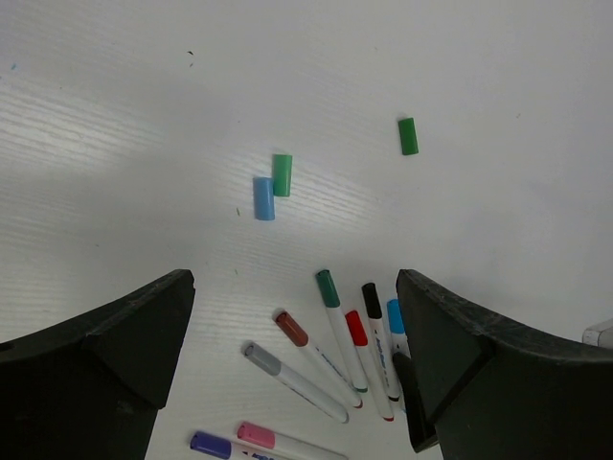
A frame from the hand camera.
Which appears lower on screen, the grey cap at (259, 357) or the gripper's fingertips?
the grey cap at (259, 357)

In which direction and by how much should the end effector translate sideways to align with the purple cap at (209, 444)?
left by 69 mm

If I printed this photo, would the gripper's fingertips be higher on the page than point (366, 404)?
yes

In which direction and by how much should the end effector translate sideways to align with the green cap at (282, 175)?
left by 13 mm

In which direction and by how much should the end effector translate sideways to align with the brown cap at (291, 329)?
left by 8 mm

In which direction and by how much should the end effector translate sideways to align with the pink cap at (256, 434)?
left by 36 mm

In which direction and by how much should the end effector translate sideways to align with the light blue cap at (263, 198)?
left by 26 mm

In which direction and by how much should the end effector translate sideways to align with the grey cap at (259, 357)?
left by 32 mm

